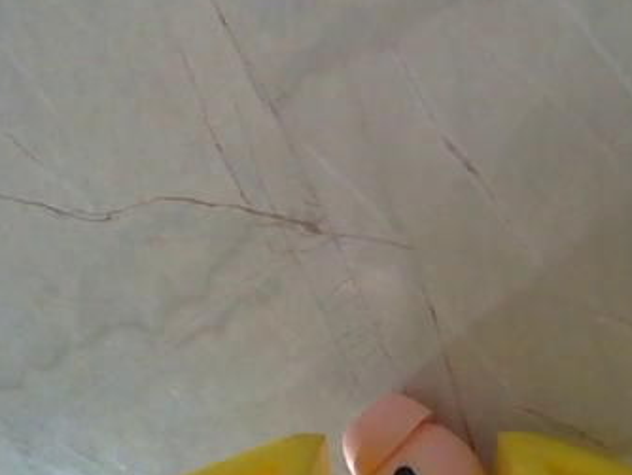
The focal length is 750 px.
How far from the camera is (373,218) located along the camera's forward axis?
92 mm

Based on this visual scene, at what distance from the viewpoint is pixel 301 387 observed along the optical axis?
0.356 feet

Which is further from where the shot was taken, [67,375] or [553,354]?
[67,375]

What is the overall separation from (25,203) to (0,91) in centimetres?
1.8

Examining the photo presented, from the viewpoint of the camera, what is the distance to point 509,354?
0.292 feet

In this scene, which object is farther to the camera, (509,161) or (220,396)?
(220,396)

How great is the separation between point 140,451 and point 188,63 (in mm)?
70

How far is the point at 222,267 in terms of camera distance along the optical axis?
10.8cm

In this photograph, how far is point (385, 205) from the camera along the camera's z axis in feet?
0.297

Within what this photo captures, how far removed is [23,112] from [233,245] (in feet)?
0.134

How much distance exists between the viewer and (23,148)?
0.121 meters

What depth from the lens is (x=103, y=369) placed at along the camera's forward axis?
0.427ft

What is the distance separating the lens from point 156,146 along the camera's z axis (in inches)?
4.18

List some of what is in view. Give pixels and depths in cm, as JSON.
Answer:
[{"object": "tabletop", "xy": [369, 19], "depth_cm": 8.3}]

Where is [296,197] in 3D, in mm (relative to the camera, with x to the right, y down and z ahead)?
(-2, -5, 97)

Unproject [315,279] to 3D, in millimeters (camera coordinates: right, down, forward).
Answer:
(0, 5, 100)

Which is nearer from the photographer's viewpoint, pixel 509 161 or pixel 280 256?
pixel 509 161

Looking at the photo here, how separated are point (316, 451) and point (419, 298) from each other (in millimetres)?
22
